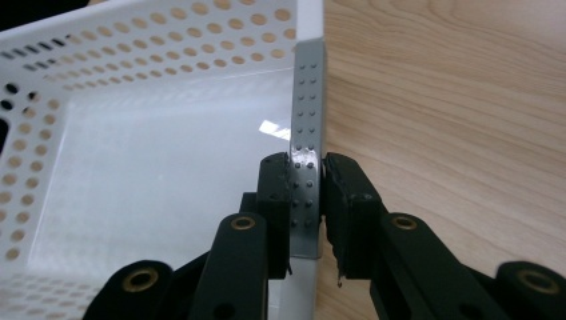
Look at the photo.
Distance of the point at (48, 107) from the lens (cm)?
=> It's about 24.6cm away.
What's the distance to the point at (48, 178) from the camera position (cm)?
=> The camera is 24.3cm from the point at (48, 178).
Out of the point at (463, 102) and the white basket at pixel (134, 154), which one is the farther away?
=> The white basket at pixel (134, 154) is further away.
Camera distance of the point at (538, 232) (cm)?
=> Roughly 13.1cm from the viewpoint.
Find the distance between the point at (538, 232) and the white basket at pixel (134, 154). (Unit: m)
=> About 0.252m apart.
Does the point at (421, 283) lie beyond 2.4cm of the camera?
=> yes
